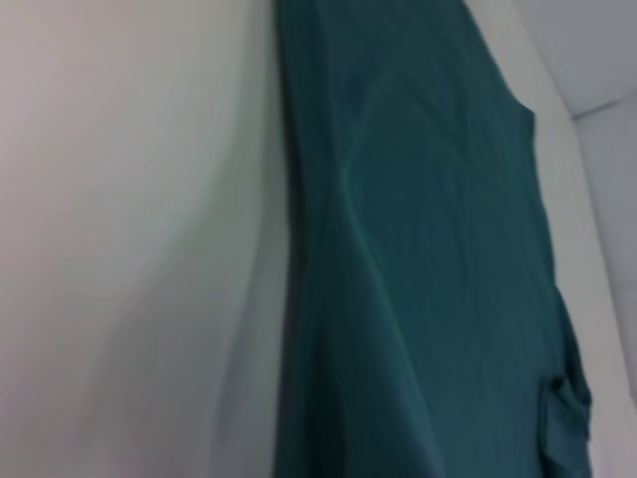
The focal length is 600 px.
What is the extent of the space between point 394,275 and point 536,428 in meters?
0.229

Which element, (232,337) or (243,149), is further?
(243,149)

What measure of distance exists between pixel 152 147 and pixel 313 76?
0.133 meters

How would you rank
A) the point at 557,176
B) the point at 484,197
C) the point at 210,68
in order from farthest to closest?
the point at 557,176 > the point at 484,197 > the point at 210,68

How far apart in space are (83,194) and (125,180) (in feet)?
0.063

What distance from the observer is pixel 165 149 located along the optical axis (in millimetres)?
227

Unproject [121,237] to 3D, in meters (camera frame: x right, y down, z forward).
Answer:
(-0.062, -0.002, 0.199)

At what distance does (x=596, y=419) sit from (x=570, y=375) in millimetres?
117

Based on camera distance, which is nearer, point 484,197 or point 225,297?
point 225,297

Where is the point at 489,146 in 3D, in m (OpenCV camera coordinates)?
(0.176, -0.096, 0.605)

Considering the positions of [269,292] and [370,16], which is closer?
[269,292]

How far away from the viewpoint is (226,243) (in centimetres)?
24.1

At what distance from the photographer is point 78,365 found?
0.173 m

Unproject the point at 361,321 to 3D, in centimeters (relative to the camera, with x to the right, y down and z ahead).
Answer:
(2.3, 3.5, 27.4)

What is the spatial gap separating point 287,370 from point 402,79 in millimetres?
278

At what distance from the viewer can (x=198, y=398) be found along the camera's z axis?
206mm

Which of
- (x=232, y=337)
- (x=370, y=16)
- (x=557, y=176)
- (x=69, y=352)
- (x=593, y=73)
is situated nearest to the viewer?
(x=69, y=352)

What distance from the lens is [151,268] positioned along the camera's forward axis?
0.205m

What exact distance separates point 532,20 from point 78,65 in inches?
39.33

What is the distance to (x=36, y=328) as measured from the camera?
166 millimetres

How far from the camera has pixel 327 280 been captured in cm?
27.8

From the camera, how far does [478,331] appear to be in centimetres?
43.9

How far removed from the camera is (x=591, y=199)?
1.117 metres
